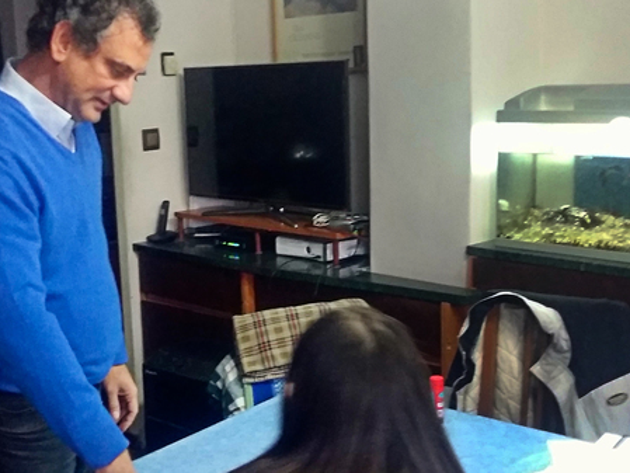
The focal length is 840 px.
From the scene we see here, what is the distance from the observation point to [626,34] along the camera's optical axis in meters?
2.68

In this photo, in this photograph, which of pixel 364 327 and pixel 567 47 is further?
pixel 567 47

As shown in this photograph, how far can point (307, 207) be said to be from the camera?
9.98 ft

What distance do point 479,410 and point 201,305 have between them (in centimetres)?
158

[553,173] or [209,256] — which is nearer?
[553,173]

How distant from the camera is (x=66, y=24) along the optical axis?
1.20m

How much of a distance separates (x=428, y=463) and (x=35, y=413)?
73 centimetres

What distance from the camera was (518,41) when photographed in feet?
8.69

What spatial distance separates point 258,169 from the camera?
3.19 meters

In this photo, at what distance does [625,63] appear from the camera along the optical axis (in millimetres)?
2691

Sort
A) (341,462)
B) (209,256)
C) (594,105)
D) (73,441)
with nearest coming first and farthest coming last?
(341,462)
(73,441)
(594,105)
(209,256)

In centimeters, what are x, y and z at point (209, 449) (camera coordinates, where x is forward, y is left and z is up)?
(151, 19, -38)

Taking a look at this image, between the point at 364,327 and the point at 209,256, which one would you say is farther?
the point at 209,256

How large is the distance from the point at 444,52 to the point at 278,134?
79 centimetres

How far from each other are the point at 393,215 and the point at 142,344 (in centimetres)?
130

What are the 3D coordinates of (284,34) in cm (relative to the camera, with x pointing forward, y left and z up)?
(333, 12, 80)

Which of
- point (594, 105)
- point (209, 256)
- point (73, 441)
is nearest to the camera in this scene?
point (73, 441)

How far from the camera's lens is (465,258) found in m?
2.59

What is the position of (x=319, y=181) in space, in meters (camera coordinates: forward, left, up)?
(2.99, -0.01, 0.19)

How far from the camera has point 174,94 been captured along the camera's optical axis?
340cm

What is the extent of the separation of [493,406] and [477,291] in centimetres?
73

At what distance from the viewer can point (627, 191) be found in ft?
7.55

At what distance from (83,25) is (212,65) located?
90.4 inches
